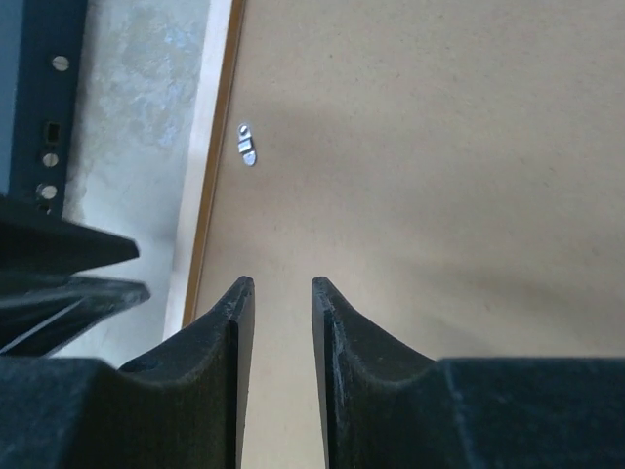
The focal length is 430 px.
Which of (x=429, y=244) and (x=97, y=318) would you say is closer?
(x=429, y=244)

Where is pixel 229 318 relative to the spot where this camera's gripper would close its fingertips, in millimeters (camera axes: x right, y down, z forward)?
(-9, 2, -48)

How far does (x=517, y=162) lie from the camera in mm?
176

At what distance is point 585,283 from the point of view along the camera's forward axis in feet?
0.557

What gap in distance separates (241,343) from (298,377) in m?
0.133

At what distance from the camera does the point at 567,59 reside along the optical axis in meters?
0.165

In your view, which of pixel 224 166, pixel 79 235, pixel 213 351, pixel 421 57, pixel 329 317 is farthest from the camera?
pixel 224 166

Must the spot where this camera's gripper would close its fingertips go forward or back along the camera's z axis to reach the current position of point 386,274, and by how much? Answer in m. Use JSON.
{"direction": "forward", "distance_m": 0.054}

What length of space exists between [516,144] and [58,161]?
306mm

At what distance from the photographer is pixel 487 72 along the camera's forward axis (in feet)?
0.581

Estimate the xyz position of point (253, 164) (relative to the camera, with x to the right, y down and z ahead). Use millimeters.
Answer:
(-32, -37, 227)

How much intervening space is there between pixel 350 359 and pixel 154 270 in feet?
0.780

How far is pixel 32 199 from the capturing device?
303 millimetres

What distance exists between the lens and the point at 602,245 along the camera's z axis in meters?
0.166

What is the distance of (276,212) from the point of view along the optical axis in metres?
0.225

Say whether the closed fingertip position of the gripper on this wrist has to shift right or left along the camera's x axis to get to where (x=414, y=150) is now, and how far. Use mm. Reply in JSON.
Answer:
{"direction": "right", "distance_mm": 55}

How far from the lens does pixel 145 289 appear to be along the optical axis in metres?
0.226

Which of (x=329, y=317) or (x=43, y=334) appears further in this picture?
(x=43, y=334)

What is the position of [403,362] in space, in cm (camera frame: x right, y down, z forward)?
(1.6, 2.3, 7.6)

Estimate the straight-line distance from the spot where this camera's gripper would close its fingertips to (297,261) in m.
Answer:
0.074

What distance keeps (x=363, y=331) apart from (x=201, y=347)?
0.036m

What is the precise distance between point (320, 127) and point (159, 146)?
123mm

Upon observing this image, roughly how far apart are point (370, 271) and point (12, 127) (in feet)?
0.856

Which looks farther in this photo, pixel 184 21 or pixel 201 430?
pixel 184 21

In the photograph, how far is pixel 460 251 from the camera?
188 mm

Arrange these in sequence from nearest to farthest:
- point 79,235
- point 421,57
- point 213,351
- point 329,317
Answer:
point 213,351
point 329,317
point 421,57
point 79,235

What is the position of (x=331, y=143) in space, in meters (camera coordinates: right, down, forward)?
(0.009, -0.044, 0.206)
